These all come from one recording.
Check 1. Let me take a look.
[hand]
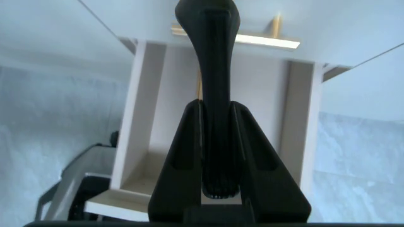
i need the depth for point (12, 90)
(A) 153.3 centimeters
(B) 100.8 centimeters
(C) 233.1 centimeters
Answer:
B
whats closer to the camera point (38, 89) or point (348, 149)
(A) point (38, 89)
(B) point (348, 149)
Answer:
B
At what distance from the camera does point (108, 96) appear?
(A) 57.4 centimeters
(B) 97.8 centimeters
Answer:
B
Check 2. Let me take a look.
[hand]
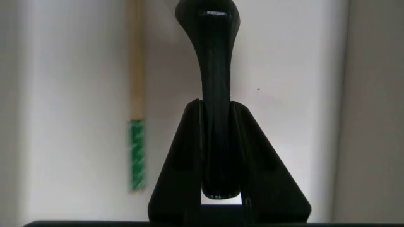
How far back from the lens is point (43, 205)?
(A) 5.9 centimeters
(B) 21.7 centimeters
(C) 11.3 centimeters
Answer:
B
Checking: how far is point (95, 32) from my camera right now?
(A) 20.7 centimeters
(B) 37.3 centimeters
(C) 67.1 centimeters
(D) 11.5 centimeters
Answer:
A
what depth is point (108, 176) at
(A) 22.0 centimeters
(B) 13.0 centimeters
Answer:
A
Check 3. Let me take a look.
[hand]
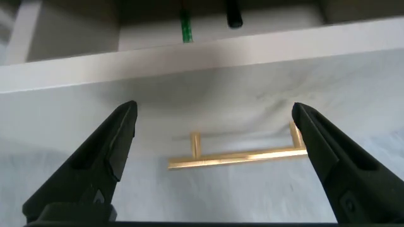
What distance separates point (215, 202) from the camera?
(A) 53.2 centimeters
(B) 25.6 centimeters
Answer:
B
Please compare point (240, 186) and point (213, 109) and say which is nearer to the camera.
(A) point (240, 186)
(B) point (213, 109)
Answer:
B
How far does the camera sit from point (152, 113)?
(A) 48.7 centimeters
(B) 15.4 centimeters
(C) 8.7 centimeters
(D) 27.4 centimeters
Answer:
B
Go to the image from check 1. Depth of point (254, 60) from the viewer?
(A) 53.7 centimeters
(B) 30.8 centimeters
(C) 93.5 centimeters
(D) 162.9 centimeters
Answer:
A
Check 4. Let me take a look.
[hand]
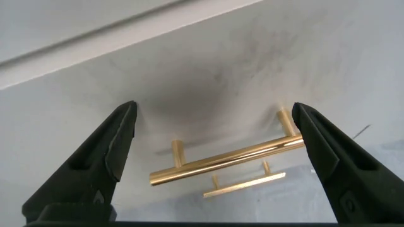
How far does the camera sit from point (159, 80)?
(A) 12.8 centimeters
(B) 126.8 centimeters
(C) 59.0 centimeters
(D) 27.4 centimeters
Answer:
A
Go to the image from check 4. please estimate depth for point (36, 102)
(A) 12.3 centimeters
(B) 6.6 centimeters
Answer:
A
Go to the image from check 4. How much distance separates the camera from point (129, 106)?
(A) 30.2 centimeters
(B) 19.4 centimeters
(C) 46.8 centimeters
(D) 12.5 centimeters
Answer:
D
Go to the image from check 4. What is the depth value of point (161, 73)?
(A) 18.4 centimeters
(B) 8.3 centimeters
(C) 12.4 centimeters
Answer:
C
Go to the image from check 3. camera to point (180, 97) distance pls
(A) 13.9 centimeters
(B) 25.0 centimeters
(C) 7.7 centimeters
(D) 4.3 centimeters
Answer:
A
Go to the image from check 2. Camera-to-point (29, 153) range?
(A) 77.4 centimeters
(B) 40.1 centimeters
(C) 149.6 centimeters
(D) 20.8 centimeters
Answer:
D
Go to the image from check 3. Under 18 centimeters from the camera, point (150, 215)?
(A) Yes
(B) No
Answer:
B
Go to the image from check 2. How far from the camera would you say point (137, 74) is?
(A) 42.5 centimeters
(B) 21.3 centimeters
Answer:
B
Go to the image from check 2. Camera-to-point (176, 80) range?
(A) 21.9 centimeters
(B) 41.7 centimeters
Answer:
A
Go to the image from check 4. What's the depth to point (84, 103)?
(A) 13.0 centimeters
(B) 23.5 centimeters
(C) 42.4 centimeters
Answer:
A
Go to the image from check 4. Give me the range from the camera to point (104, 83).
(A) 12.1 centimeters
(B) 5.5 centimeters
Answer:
A
